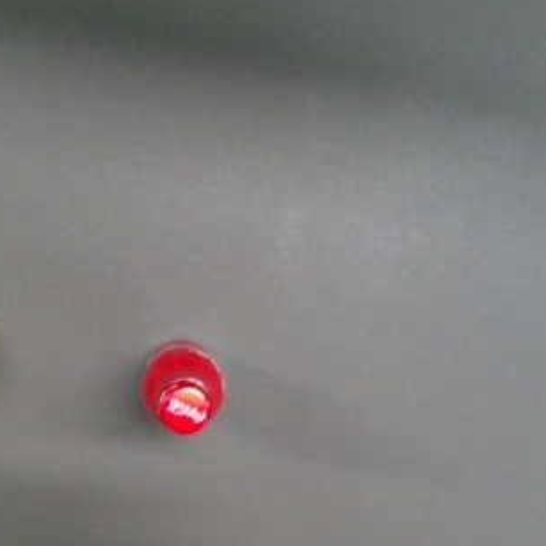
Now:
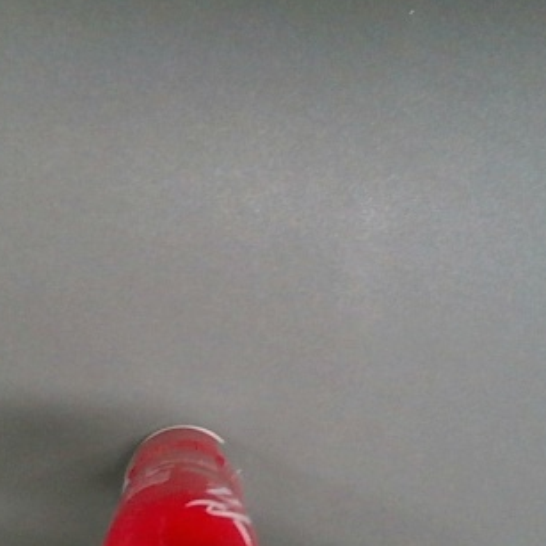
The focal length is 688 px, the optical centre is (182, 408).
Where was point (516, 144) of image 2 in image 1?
[375, 171]
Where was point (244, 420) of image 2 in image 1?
[217, 335]
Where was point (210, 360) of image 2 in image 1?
[197, 298]
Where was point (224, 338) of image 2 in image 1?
[205, 285]
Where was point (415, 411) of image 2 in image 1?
[320, 330]
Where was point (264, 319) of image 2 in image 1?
[228, 274]
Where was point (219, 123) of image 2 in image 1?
[201, 159]
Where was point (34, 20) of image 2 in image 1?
[94, 99]
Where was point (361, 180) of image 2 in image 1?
[285, 192]
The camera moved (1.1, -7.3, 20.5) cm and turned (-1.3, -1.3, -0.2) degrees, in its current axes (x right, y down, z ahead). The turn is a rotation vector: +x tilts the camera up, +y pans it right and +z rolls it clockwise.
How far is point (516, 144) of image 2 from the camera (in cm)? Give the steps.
Same point in image 1: (375, 171)
Lens distortion: small
Without the rotation = (375, 171) rotated by (1.3, 1.3, 0.2) degrees = (394, 152)
Disparity in x = 394 − 516 = -122 px
Pixels from centre = 394 − 182 = 212 px
Depth = (focal length × move right − pixels from centre × move ahead) ÷ disparity = (688 × 1.1 − 212 × 20.5) ÷ (-122) = (756.8 − 4346) ÷ (-122) = -3589.2 ÷ (-122) = 29.4 cm
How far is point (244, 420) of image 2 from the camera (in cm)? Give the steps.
Same point in image 1: (217, 335)
Lens distortion: small
Without the rotation = (217, 335) rotated by (1.3, 1.3, 0.2) degrees = (233, 319)
Disparity in y = 319 − 420 = -101 px
Pixels from centre = 319 − 408 = -89 px
Depth = (focal length × move down − pixels from centre × move ahead) ÷ disparity = (688 × (-7.3) − (-89) × 20.5) ÷ (-101) = (-5022.4 − (-1824.5)) ÷ (-101) = -3197.9 ÷ (-101) = 31.7 cm
